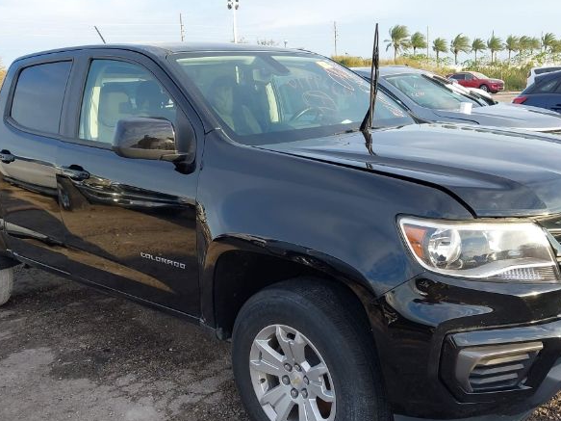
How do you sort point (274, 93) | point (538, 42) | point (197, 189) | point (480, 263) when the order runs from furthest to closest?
point (538, 42) > point (274, 93) > point (197, 189) > point (480, 263)

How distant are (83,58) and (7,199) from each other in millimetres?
1098

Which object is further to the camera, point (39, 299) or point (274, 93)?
point (39, 299)

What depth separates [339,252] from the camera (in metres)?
2.28

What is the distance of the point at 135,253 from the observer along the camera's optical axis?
3.26 m

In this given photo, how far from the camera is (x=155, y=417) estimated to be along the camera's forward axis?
10.3 feet

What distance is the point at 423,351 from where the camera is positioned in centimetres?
213

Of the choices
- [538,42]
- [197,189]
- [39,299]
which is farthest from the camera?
[538,42]

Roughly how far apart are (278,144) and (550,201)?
3.92ft

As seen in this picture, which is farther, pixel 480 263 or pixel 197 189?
pixel 197 189

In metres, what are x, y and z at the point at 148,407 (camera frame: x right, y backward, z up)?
(-0.68, -3.26, -1.01)

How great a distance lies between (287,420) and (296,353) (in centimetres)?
37

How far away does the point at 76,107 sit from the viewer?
3.70 m

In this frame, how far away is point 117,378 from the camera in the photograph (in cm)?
362

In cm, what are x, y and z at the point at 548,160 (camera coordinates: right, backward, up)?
(106, -256, 20)

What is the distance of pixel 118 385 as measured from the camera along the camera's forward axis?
11.5 ft

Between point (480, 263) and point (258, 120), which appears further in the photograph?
point (258, 120)

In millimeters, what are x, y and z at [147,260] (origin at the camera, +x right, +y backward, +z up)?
(-663, -3203, -250)

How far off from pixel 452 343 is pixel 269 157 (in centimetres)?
106

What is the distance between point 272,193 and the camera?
8.37 feet

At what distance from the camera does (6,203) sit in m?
4.18

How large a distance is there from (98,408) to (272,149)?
5.39 ft

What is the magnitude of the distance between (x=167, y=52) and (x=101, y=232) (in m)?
1.00
